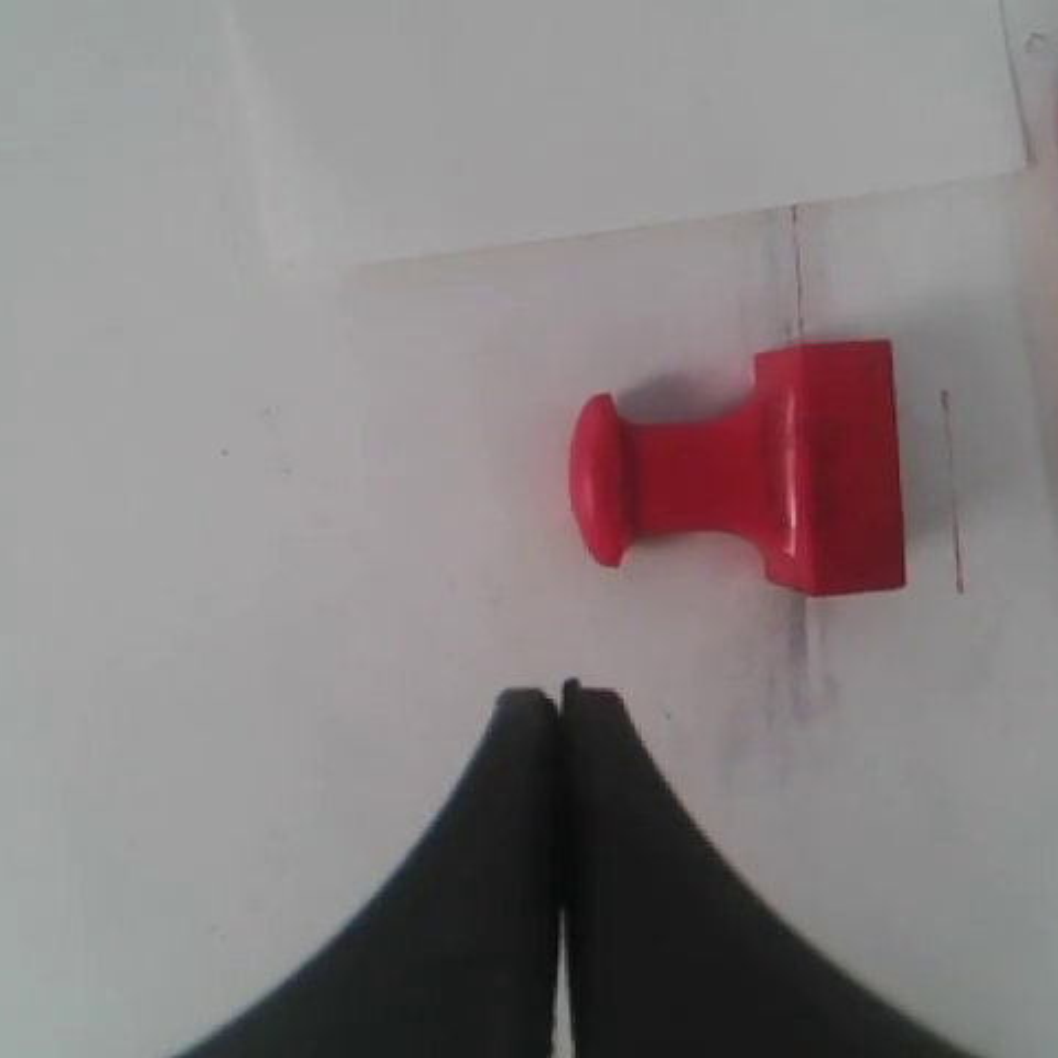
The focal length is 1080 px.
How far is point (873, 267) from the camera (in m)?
0.204
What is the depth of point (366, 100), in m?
0.178
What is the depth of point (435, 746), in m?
0.180
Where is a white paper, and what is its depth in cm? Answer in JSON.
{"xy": [417, 126], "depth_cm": 18.0}
